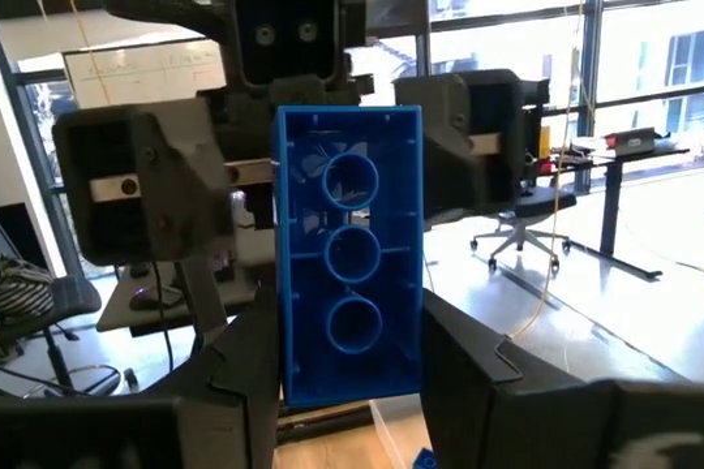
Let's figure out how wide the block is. Close to 0.032m.
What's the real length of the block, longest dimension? About 0.062m.
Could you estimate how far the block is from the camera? Somewhere near 0.094m.
